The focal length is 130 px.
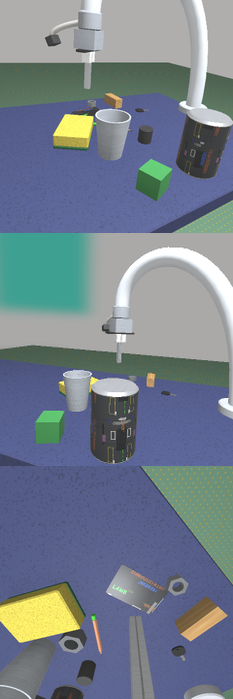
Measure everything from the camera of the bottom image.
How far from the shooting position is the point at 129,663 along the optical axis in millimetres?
269

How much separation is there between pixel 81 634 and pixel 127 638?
0.085 meters

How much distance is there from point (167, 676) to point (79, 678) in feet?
0.634

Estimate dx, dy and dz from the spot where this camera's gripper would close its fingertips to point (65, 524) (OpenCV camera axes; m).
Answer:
(-0.084, -0.115, 0.037)

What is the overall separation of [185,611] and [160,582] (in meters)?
0.073

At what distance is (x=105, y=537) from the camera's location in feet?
0.550

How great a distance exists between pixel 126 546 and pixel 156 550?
0.141 ft

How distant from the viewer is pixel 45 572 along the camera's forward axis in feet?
0.646

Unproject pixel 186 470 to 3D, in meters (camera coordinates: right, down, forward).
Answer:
(0.347, -0.554, 0.590)

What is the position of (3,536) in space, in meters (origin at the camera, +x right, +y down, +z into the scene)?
(-0.148, -0.061, 0.180)

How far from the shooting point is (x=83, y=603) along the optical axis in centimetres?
21.4

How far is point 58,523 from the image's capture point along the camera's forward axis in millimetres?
166

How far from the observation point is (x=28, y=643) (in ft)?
0.864

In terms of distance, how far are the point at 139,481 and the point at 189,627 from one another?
20.6 centimetres

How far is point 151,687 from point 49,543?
19.1cm

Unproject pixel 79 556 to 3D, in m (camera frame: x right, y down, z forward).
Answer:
(-0.051, -0.037, 0.182)

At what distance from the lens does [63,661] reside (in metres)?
0.280

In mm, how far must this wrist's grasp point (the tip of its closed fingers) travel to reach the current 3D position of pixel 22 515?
186

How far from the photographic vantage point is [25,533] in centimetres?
17.5

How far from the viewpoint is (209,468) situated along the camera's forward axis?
578mm
